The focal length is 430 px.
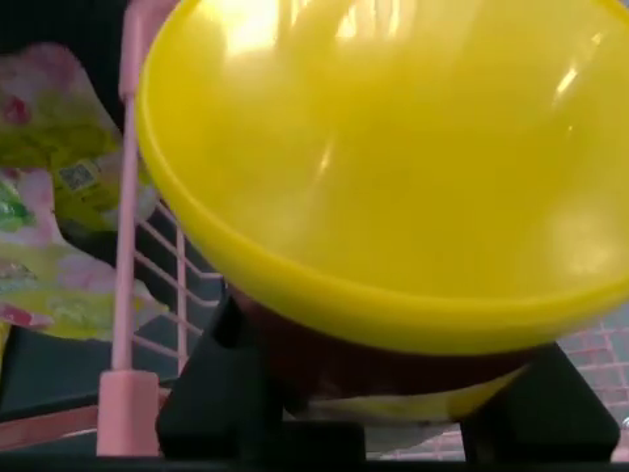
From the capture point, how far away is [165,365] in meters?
0.389

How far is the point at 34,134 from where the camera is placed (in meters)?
0.321

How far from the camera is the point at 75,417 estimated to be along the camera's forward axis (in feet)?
1.288

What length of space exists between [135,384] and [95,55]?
0.227 m

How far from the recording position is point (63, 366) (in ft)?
1.307

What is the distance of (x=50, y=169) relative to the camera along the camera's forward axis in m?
0.359

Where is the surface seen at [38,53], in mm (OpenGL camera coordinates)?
(-182, 121, -285)

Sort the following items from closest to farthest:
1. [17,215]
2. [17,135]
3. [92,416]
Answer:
[17,215] < [17,135] < [92,416]

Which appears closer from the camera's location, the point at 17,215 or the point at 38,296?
the point at 17,215

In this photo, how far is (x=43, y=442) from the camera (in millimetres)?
410

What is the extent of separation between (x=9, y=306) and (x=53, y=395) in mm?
102

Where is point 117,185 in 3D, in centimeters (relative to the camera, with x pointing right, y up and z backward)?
(-17.8, 4.5, -38.9)

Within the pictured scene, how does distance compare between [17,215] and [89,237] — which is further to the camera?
[89,237]

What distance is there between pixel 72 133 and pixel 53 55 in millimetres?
59

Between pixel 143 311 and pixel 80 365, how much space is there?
0.276 ft

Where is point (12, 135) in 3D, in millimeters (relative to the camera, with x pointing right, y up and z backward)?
(-222, 74, -318)

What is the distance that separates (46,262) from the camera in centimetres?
28.1

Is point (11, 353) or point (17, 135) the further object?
point (11, 353)

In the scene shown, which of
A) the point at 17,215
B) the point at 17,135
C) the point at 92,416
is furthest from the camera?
the point at 92,416

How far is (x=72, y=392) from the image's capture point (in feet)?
1.278

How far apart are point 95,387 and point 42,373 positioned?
0.055m

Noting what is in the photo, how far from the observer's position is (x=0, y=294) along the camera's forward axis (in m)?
0.328

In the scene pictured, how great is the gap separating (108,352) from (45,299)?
0.296 feet
